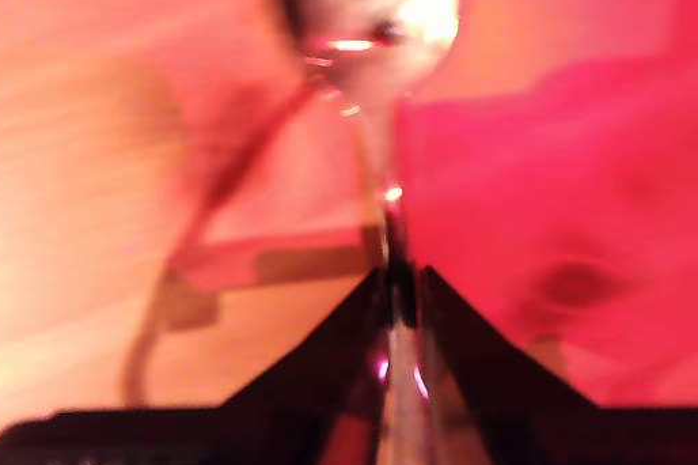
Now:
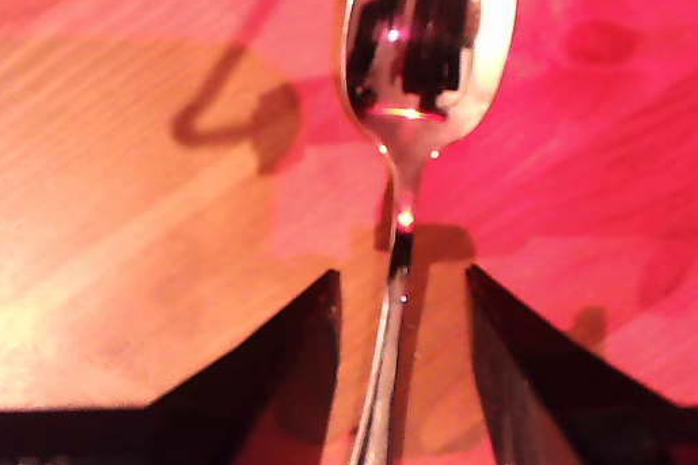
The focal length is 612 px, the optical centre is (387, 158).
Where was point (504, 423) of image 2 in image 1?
on the gripper
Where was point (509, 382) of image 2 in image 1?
on the gripper
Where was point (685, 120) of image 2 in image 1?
out of view
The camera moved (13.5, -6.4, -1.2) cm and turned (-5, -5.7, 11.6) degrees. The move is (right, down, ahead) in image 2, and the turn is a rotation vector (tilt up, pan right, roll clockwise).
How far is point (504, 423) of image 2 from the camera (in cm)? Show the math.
Same point in image 1: it moves with the camera, so can't triangulate
Estimated depth ≈ 10.4 cm
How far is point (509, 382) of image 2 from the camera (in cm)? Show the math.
Same point in image 1: it moves with the camera, so can't triangulate
Estimated depth ≈ 9.9 cm
